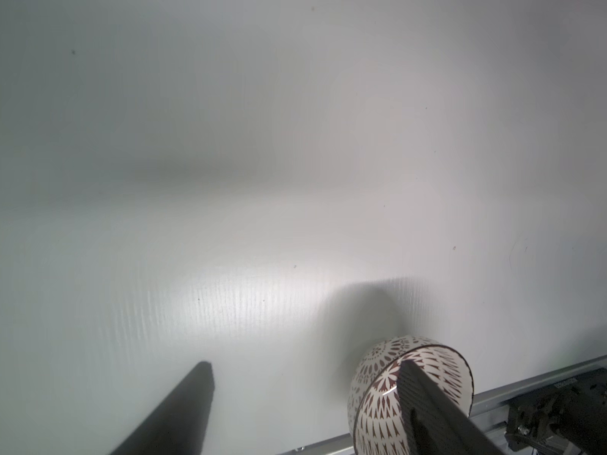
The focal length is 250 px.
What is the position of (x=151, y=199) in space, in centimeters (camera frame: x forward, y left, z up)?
(17.4, 10.3, 1.8)

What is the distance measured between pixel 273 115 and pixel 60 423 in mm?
256

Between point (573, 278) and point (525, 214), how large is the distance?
0.14 meters

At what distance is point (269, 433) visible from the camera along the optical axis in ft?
0.76

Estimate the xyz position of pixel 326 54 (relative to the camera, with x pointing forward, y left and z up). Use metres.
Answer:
(0.192, -0.017, 0.122)

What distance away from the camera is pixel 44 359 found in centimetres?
17.1

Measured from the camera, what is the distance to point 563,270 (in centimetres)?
32.1

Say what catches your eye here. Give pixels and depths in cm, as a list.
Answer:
- bowl (374, 374): 18.8 cm

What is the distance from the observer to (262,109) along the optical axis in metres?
0.18

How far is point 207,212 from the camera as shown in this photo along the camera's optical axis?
186 millimetres

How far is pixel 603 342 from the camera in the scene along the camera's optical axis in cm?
37.6

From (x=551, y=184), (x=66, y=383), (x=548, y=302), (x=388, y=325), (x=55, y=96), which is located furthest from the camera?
(x=548, y=302)

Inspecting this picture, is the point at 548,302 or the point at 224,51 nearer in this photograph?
the point at 224,51

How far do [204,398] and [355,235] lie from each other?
0.17 m

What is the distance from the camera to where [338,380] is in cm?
24.5

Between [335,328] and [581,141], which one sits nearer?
[335,328]

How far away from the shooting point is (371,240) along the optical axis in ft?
0.76

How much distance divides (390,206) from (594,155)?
284mm
